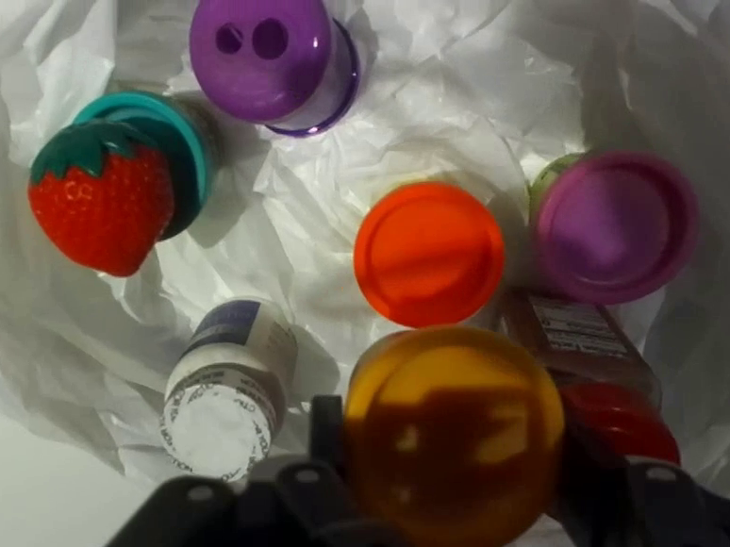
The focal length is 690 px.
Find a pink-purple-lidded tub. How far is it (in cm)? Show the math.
Position in the image: (615, 225)
Endpoints: (608, 152), (623, 302)
Apparent size = sqrt((623 - 608)^2 + (302 - 152)^2) = 151 px
Real size ≈ 5.1 cm
Depth = focal length * real size / apparent size = 690 * 5.1 / 151 = 23.3 cm
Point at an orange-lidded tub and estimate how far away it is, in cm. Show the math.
Position in the image: (432, 255)
Endpoints: (354, 264), (505, 244)
Apparent size = sqrt((505 - 354)^2 + (264 - 244)^2) = 152 px
Real size ≈ 5.1 cm
Depth = focal length * real size / apparent size = 690 * 5.1 / 152 = 23.2 cm
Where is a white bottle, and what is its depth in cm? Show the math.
Position in the image: (228, 386)
Endpoints: (170, 374), (288, 400)
Apparent size = sqrt((288 - 170)^2 + (400 - 374)^2) = 121 px
Real size ≈ 4.4 cm
Depth = focal length * real size / apparent size = 690 * 4.4 / 121 = 25.1 cm
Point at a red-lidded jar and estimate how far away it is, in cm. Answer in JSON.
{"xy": [615, 414], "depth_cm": 19.6}
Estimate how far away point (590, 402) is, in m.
0.200
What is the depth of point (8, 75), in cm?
22.7
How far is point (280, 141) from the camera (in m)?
0.274
